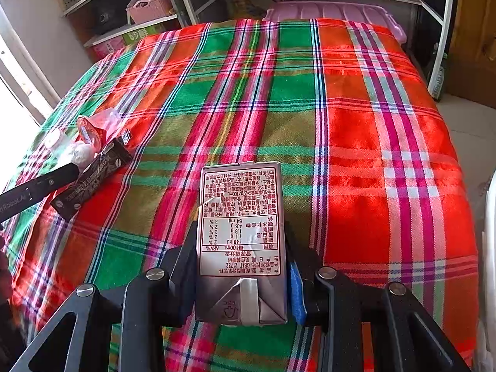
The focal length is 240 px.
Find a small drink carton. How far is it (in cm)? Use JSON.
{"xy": [240, 219], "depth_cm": 10.2}
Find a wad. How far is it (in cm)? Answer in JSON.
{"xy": [83, 153], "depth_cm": 20.2}
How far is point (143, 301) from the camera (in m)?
0.062
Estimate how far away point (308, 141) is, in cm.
17.4
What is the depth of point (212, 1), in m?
0.910
